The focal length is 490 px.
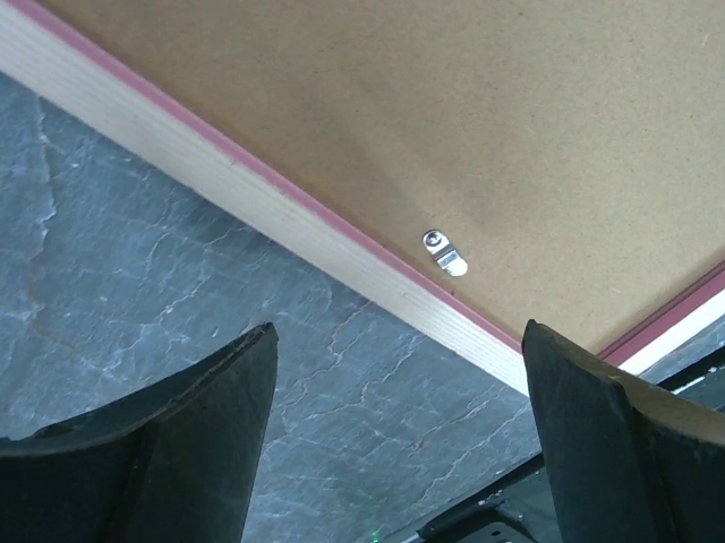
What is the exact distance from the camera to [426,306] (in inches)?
7.32

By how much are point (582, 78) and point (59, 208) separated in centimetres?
16.9

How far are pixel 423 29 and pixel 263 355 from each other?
0.099 meters

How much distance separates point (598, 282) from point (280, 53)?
147 millimetres

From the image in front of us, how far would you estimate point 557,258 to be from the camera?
0.605 ft

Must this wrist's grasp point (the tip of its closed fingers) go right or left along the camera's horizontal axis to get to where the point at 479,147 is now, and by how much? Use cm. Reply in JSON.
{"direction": "right", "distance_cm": 2.6}

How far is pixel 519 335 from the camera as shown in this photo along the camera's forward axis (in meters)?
0.207

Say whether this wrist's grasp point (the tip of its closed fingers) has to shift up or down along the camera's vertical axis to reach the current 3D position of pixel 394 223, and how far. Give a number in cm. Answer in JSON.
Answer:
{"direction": "up", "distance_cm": 3.6}

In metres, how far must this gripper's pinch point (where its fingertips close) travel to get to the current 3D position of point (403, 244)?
0.039

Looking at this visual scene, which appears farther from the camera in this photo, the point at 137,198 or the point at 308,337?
the point at 308,337

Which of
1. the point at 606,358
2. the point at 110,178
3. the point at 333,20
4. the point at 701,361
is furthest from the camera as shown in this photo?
the point at 701,361

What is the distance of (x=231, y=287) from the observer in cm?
18.9

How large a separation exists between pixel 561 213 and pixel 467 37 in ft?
0.236

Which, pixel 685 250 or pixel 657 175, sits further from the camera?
pixel 685 250

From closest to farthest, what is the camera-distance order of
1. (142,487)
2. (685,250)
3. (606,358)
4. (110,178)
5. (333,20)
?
(142,487), (333,20), (110,178), (685,250), (606,358)

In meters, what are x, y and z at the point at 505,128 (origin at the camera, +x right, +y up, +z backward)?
(0.045, 0.045, -0.152)

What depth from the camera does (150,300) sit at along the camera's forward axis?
0.188 metres

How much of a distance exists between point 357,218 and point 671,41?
111 millimetres

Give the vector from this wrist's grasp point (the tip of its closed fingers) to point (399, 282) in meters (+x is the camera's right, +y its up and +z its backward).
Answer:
(0.002, 0.015, -0.028)

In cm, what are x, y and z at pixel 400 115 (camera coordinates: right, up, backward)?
(1.2, 4.7, -14.7)

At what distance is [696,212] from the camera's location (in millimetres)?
177

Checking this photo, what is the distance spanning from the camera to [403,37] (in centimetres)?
13.4

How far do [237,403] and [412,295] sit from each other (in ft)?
0.279

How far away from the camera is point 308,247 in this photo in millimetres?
163

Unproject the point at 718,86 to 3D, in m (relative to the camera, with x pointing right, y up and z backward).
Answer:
(0.116, 0.060, -0.148)

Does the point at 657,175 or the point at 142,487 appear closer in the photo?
the point at 142,487

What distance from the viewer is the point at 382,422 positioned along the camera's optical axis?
24.5 centimetres
